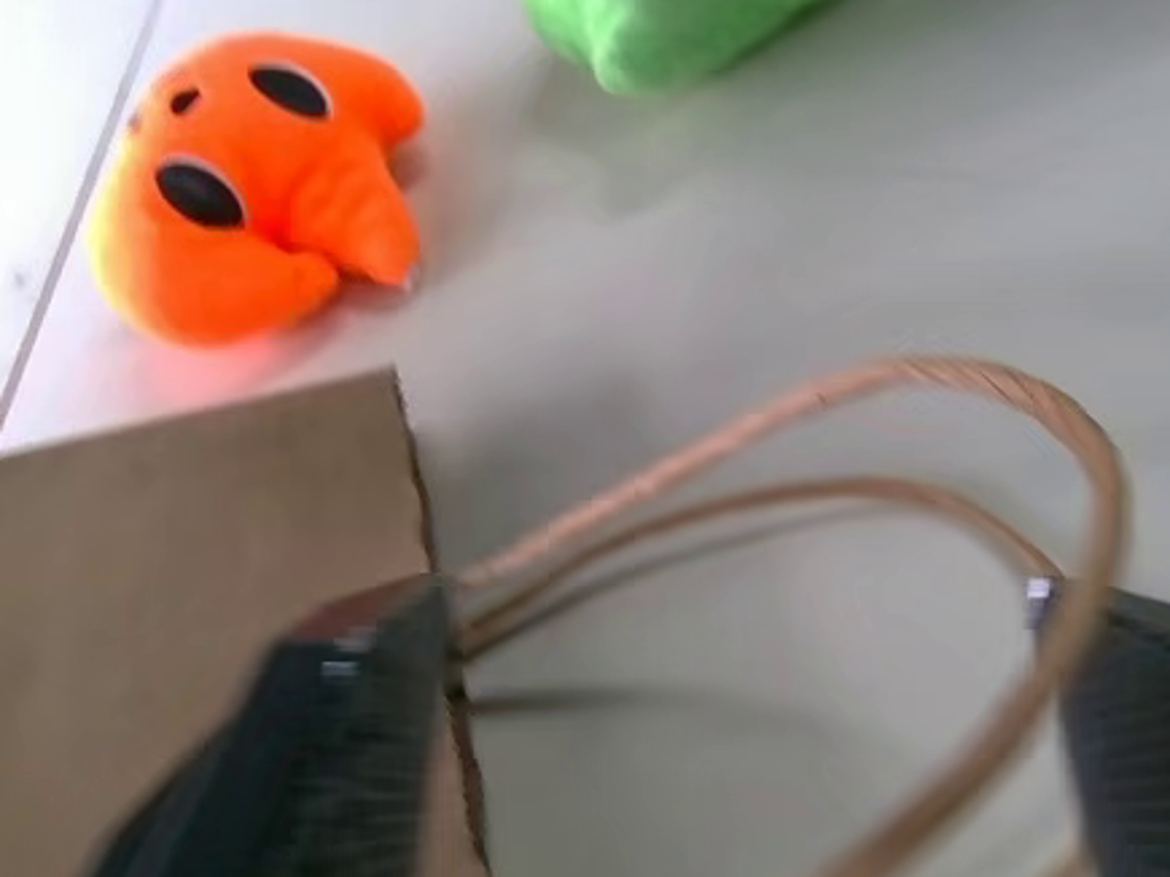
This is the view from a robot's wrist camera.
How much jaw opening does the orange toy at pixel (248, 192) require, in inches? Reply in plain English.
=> The estimated width of the orange toy at pixel (248, 192) is 2.7 inches.
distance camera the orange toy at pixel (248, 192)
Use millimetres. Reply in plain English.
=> From where the picture was taken, the orange toy at pixel (248, 192) is about 251 millimetres away.
